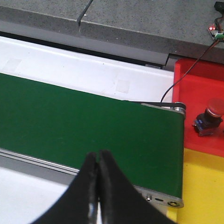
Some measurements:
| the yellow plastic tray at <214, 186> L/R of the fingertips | right |
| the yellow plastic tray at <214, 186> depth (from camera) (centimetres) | 38.8 |
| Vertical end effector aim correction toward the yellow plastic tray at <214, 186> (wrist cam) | down |
